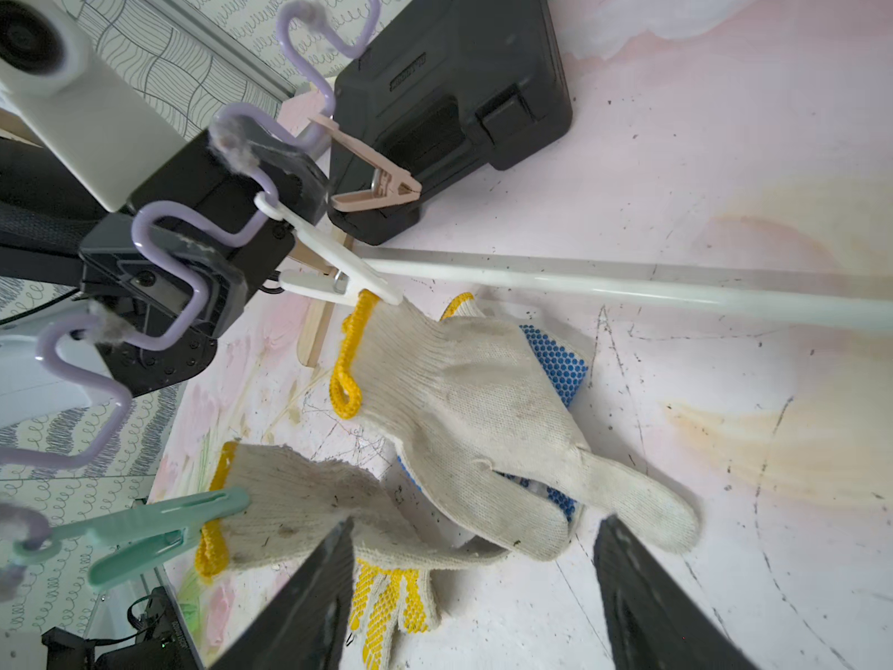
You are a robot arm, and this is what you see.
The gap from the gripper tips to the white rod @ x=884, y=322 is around 0.202 m.
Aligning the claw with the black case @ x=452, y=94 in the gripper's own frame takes 0.017 m to the left and 0.109 m up.
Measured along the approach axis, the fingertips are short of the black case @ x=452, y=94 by 0.266 m.
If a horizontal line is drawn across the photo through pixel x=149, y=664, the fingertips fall above it.
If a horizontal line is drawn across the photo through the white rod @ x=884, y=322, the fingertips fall below it.
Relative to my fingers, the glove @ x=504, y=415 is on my right.
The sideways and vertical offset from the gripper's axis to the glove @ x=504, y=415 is 0.016 m to the right and 0.043 m down.
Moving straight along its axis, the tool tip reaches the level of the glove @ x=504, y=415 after 0.101 m.
